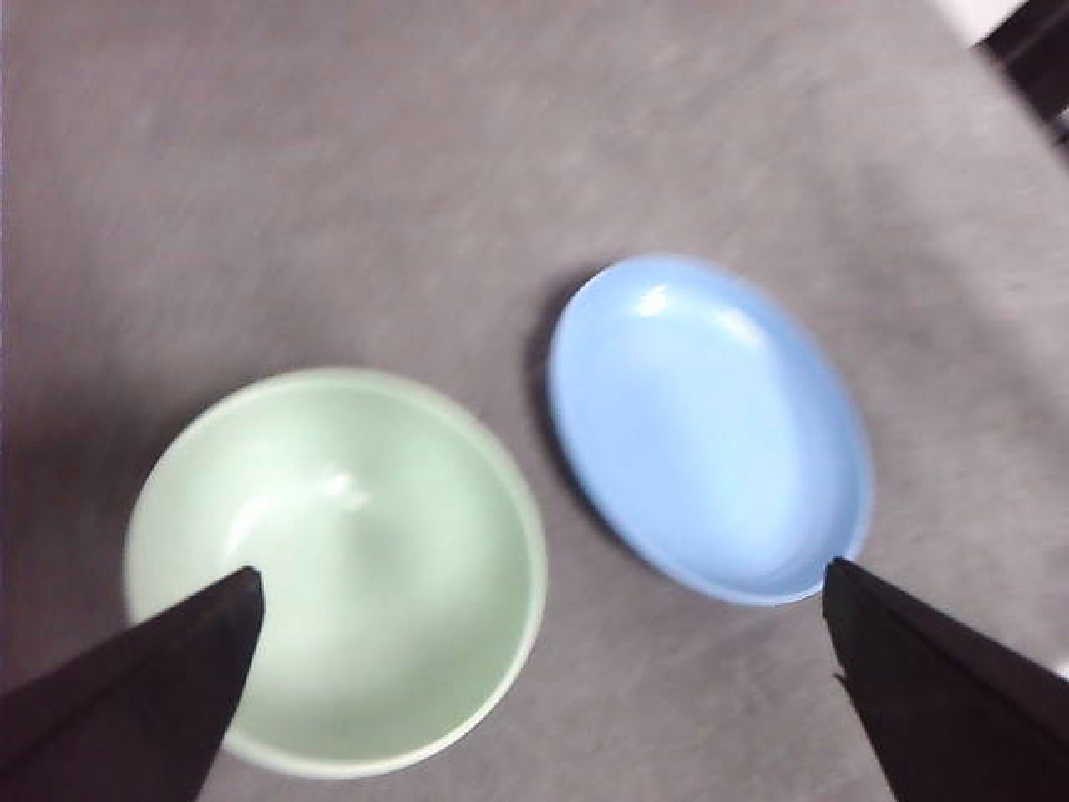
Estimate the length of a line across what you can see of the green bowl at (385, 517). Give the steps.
Real span ≈ 13.9 cm
Edges: (218, 402), (466, 730)
Apparent span = sqrt((466 - 218)^2 + (730 - 402)^2) = 411 px
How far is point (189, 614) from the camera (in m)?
0.10
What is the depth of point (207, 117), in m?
0.37
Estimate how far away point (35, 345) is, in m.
0.29
